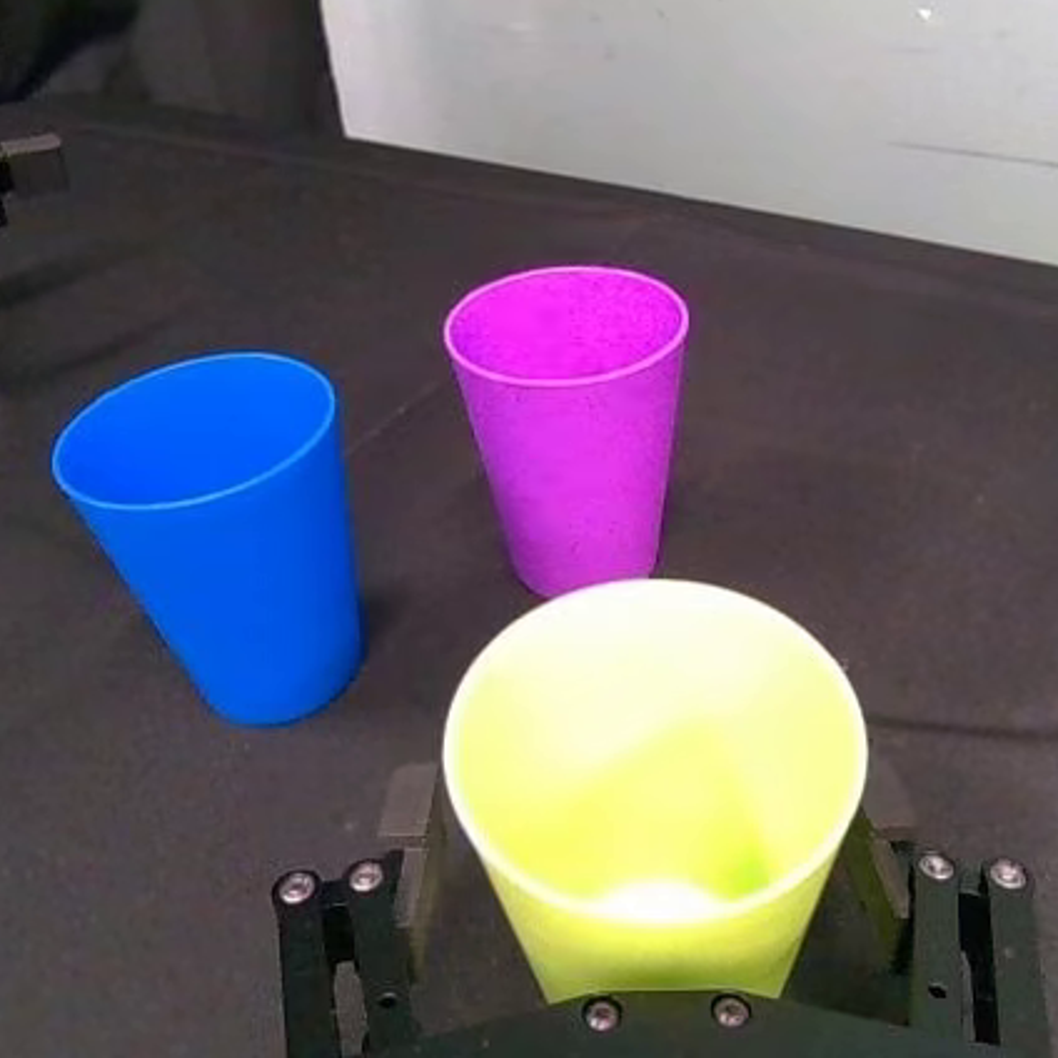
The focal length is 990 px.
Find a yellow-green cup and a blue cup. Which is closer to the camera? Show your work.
Yellow-green cup: at (650, 787), depth ~ 18.3 cm
Blue cup: at (223, 530), depth ~ 21.0 cm
Compare the depths: 18.3 < 21.0
Closer to the camera: yellow-green cup
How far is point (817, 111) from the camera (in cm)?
73.5
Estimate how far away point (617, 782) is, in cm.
18.1
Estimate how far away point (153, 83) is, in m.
0.866
